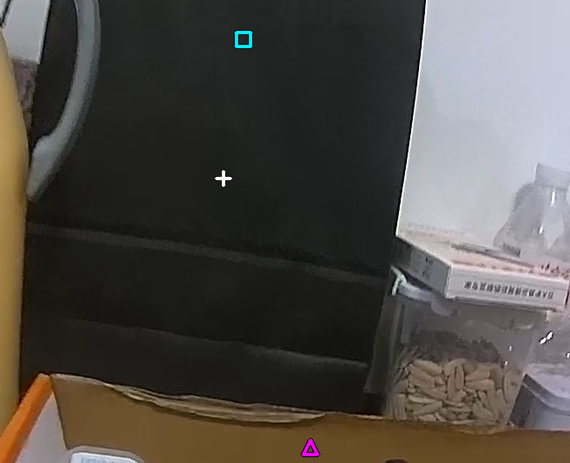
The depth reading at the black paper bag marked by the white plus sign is 427 mm.
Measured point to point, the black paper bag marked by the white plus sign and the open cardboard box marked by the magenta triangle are 185 mm apart.
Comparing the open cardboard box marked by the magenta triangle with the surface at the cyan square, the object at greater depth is the surface at the cyan square.
